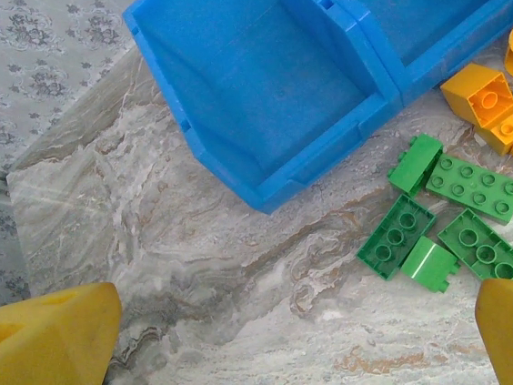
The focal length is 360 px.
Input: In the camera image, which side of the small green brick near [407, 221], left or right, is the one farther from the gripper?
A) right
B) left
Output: A) right
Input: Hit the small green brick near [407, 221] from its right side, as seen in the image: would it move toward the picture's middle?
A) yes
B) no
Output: A) yes
